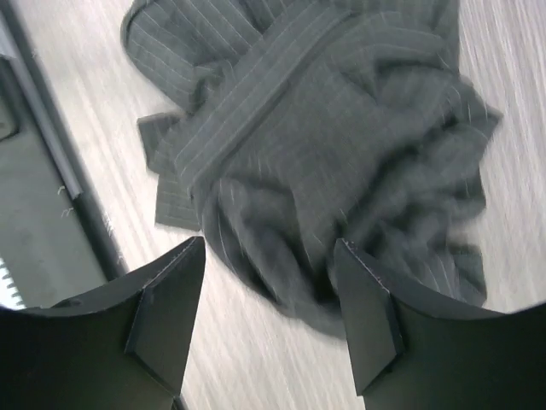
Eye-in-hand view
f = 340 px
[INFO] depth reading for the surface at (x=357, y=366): 10.9 cm.
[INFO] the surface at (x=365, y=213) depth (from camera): 22.1 cm.
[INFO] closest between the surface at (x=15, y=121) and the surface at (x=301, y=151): The surface at (x=301, y=151).
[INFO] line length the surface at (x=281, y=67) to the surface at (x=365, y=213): 11.4 cm.
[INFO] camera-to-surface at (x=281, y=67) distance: 22.6 cm.
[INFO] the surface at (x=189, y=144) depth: 24.3 cm.
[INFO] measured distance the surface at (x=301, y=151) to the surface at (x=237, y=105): 5.5 cm.
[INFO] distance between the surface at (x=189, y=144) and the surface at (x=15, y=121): 20.0 cm.
